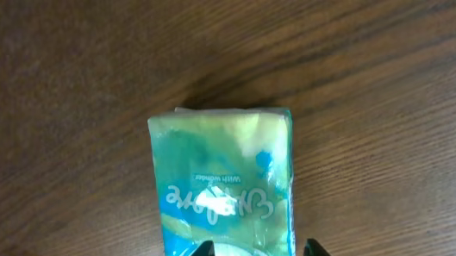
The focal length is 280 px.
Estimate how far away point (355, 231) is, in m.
0.129
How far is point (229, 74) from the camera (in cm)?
12.3
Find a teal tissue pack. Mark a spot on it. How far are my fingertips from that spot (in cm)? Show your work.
Where the fingertips would meet: at (259, 254), depth ≈ 9.5 cm
Teal tissue pack: at (221, 149), depth ≈ 10.1 cm
Ahead = object depth − fingertip depth = 10.1 − 9.5 = 0.6 cm
Right of the fingertips ≈ -1.3 cm
Down from the fingertips ≈ -3.6 cm
Straight-line distance = √(ahead² + right² + down²) = √(0.6² + (-1.3)² + (-3.6)²) = 3.9 cm
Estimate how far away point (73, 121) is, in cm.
14.2
